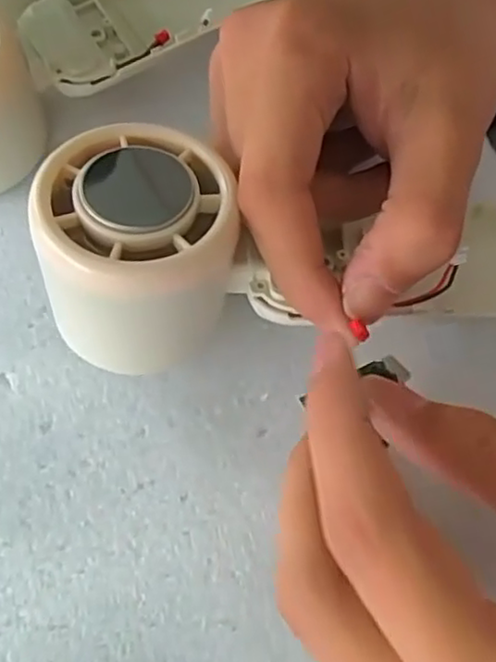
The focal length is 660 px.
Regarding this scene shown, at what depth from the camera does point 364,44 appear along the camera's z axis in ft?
0.536

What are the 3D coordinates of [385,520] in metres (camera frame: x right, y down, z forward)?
(0.026, 0.035, 0.130)

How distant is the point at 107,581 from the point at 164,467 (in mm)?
34

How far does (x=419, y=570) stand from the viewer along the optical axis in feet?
0.409

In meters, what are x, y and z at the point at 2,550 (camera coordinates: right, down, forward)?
(-0.071, 0.062, 0.196)

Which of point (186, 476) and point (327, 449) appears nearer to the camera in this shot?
point (327, 449)

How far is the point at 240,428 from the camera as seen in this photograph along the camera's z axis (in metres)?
0.206

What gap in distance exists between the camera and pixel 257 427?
0.207 meters

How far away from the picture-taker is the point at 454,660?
0.391ft

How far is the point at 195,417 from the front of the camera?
0.679 feet

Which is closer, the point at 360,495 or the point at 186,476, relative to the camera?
the point at 360,495

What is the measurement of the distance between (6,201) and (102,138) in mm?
73

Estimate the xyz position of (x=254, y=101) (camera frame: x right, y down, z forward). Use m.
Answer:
(0.002, -0.061, 0.169)

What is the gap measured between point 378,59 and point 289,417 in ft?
0.352

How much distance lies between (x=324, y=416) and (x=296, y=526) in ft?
0.093

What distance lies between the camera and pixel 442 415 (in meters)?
0.162

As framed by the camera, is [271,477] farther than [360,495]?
Yes

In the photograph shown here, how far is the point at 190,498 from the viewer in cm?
20.0

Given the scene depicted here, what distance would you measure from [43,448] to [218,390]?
5.7 centimetres

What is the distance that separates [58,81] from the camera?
0.707 feet
